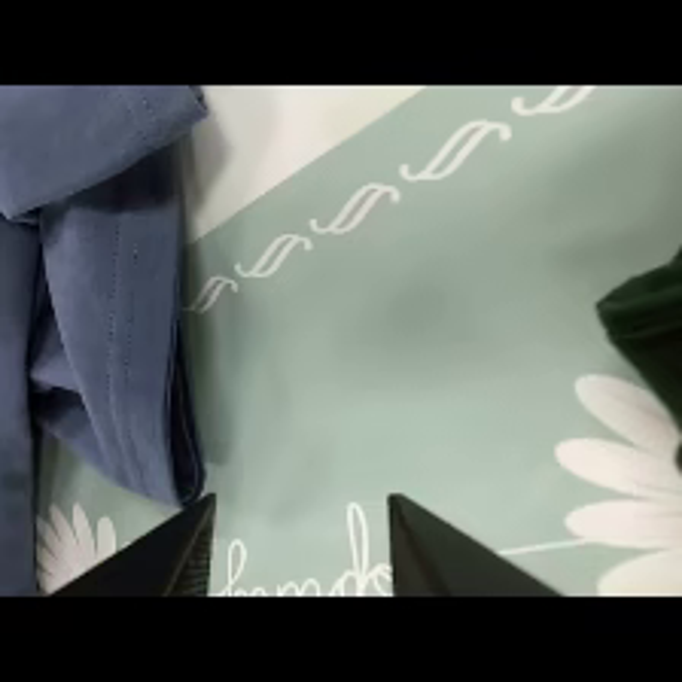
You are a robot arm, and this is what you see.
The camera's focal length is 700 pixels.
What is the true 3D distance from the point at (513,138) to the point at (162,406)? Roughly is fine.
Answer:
I'd say 16 cm.
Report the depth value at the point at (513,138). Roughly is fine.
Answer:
The depth is 18 cm.
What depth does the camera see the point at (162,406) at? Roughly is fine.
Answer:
The point at (162,406) sits about 27 cm away.
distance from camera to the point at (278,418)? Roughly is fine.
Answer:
Its depth is about 26 cm.
